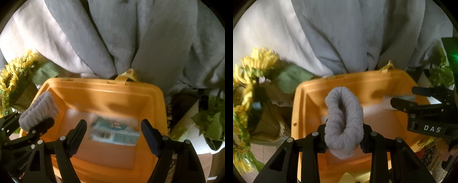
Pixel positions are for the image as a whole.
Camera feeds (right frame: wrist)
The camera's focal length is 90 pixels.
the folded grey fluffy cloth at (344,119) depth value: 3.6 in.
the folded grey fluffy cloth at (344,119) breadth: 1.5 in.
